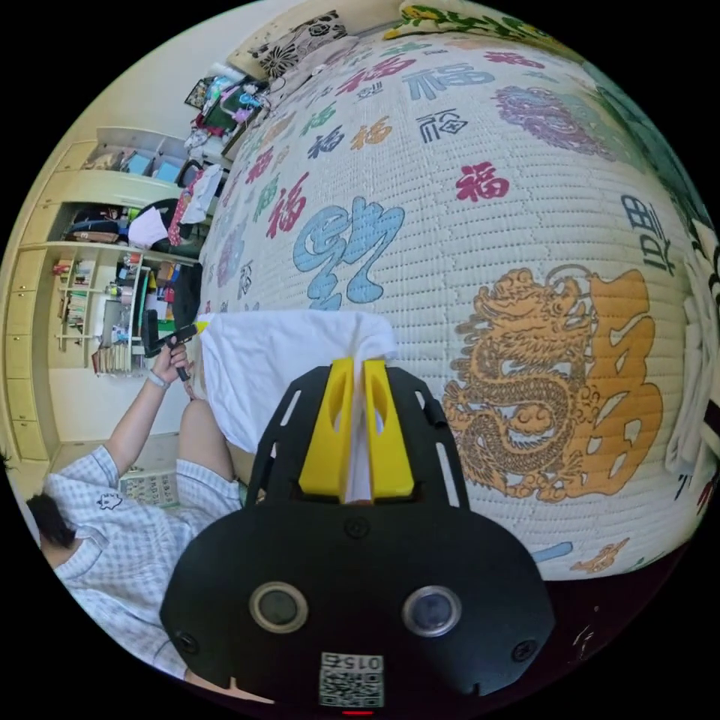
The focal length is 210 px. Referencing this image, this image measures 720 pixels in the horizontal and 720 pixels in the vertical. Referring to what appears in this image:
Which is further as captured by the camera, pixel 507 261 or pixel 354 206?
pixel 354 206

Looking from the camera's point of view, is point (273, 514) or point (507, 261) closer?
point (273, 514)

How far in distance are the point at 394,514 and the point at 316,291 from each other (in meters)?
0.194

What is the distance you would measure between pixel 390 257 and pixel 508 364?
114mm

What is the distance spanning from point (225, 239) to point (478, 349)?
58.8 centimetres

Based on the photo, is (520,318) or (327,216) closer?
(520,318)

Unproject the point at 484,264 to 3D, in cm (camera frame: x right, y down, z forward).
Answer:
(7.8, -6.4, 11.1)

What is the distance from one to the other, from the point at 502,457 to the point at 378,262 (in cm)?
16.6

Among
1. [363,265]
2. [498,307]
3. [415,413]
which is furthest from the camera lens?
[363,265]

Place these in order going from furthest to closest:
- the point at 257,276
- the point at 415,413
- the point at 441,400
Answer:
the point at 257,276 → the point at 441,400 → the point at 415,413

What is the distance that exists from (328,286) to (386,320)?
7.3 centimetres

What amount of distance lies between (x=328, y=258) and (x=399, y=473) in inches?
7.59

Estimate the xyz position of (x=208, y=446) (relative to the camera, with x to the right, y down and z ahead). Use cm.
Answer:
(-37.1, 19.5, 40.9)

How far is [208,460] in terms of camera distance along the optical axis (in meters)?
0.387

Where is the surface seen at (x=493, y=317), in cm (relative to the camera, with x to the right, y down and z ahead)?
(7.9, -2.9, 11.0)

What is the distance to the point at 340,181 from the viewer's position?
179 millimetres

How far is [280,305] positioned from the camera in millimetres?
232

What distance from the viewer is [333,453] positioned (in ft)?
0.225

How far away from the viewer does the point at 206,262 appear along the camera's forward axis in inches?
19.99

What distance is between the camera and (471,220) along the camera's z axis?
0.113 meters

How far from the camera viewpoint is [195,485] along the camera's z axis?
32.5 centimetres

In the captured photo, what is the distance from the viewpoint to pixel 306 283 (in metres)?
0.206

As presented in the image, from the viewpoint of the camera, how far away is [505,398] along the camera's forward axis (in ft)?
0.350
